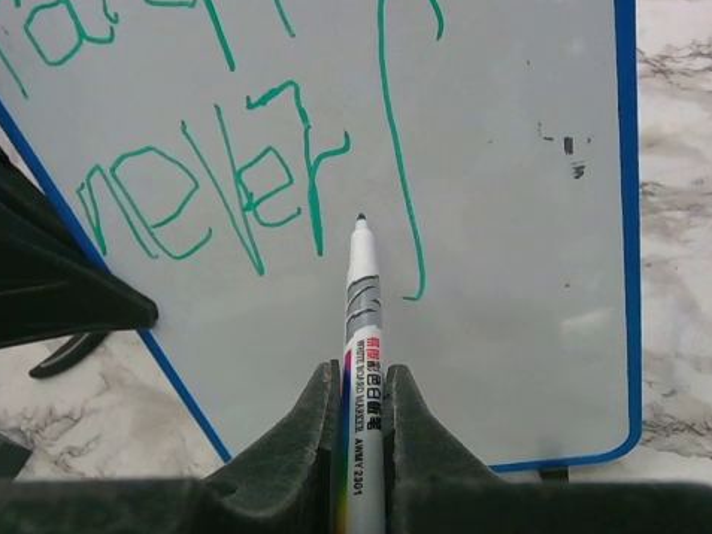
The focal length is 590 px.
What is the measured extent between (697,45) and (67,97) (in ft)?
1.362

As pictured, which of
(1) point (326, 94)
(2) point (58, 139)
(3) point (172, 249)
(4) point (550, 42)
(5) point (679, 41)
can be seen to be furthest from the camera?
(5) point (679, 41)

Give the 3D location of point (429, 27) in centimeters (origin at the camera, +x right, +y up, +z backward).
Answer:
(2.2, 7.0, -17.4)

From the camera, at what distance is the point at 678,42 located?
1.383ft

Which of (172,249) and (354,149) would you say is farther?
(172,249)

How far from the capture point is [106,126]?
0.209m

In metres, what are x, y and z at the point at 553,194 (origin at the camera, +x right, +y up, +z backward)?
(0.067, 0.024, -0.195)

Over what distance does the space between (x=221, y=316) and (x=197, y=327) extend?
0.014 metres

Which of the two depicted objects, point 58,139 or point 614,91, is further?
point 58,139

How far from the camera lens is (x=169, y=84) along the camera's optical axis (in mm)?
198

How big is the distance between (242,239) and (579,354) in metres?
0.143

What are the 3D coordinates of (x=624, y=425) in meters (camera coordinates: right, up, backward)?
(0.122, -0.072, -0.254)

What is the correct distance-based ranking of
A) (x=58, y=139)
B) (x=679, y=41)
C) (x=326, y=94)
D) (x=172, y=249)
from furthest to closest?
(x=679, y=41)
(x=172, y=249)
(x=58, y=139)
(x=326, y=94)

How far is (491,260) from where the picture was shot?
21.5 centimetres

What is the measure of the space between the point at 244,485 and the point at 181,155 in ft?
0.522

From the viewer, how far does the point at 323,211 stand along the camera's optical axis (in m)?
0.216

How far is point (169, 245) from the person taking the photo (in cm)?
23.5

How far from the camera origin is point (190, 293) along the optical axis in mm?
247

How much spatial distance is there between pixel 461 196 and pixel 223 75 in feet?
0.287

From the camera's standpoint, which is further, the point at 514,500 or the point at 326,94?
the point at 326,94

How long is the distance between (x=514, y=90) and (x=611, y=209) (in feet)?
0.177

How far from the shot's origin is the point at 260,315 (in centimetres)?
24.9

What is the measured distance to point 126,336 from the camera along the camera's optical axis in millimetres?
442
